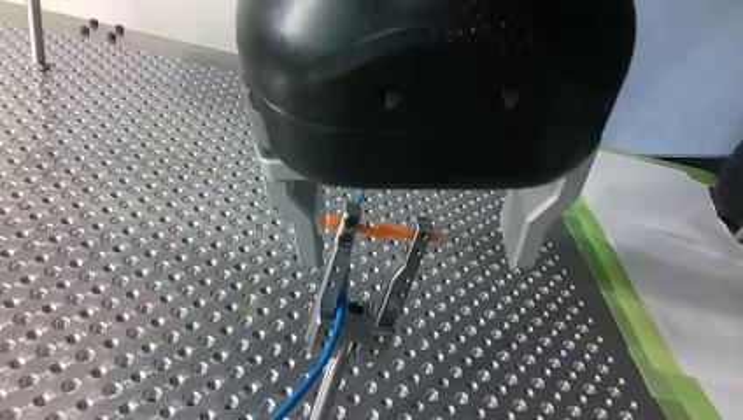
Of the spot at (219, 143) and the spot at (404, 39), the spot at (219, 143) is lower.
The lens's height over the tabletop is 261mm.
